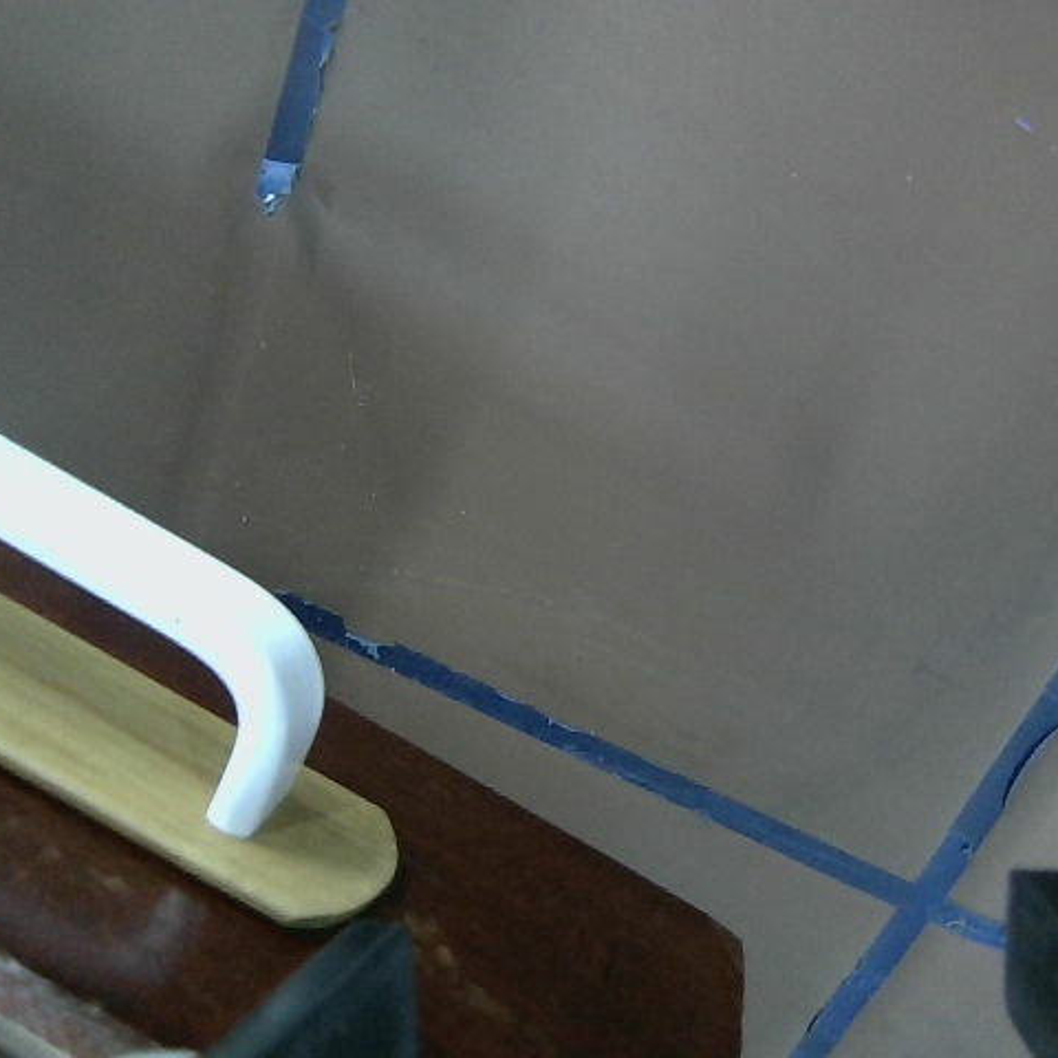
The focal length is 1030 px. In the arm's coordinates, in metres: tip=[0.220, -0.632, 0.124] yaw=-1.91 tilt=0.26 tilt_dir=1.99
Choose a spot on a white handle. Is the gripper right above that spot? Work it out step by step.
White handle: at (25, 501)
Where the gripper would land: (740, 610)
Offset right in the image: about -0.095 m
Offset up in the image: about 0.064 m
Image right, in the arm's axes = (cos(yaw), sin(yaw)) = (cos(-1.91), sin(-1.91)) = (-0.333, -0.943)
Image up, in the arm's axes = (-sin(yaw), cos(yaw)) = (0.943, -0.333)
Move = offset right * image right + offset up * image up = -0.095 * (-0.333, -0.943) + 0.064 * (0.943, -0.333) = (0.092, 0.068) m
Target = tip + move = (0.220, -0.632) + (0.092, 0.068) = (0.312, -0.564) m
Length of the move = sqrt(0.092^2 + 0.068^2) = 0.114 m
Lined up (within 0.02 m)? 0.114 >= 0.02, so no
